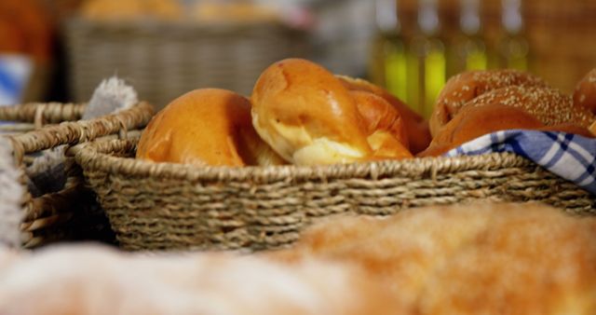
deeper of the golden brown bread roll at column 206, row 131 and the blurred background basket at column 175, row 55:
the blurred background basket
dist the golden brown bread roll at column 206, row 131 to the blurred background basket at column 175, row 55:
137.4 cm
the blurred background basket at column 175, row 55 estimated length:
40.5 cm
